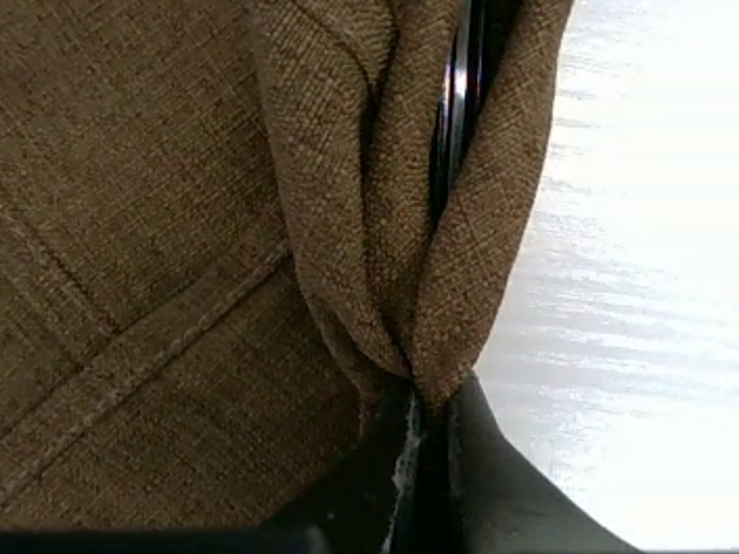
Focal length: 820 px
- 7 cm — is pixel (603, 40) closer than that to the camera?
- Nope.
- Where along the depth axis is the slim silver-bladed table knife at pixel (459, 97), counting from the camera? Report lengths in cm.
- Roughly 14.1 cm from the viewpoint.
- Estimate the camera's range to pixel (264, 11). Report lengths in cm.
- Close to 13.3 cm.
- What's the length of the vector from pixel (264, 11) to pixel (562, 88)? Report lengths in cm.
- About 5.8 cm.
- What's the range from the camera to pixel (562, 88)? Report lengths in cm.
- 15.6 cm or so.
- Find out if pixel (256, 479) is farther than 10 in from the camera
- Nope.
